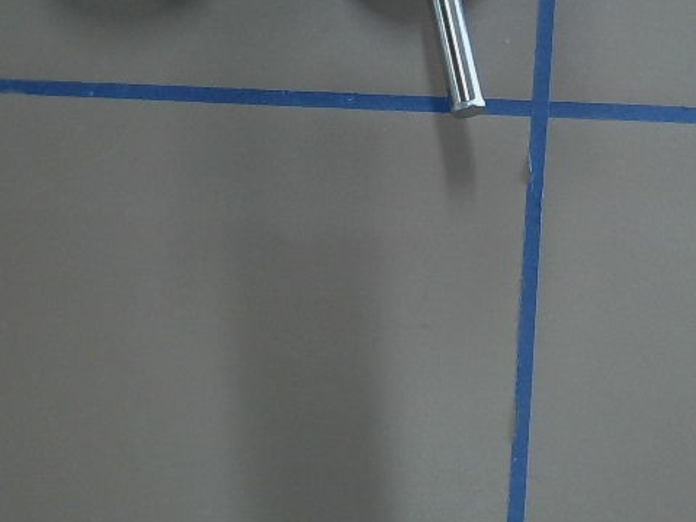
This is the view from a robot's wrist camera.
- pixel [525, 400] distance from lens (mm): 408
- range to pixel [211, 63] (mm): 434
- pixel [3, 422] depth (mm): 453
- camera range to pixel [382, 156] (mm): 420
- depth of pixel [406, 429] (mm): 418
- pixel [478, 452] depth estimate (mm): 412
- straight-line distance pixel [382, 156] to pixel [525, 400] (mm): 174
